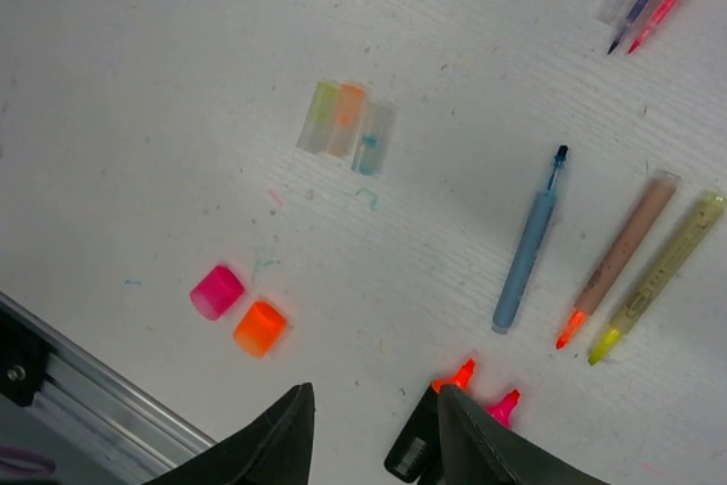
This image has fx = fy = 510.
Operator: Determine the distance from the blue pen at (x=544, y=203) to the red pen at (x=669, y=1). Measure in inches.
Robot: 4.0 in.
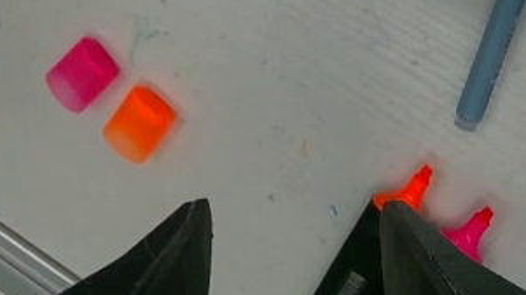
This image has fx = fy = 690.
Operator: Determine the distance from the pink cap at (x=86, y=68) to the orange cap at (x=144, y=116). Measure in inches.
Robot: 1.4 in.
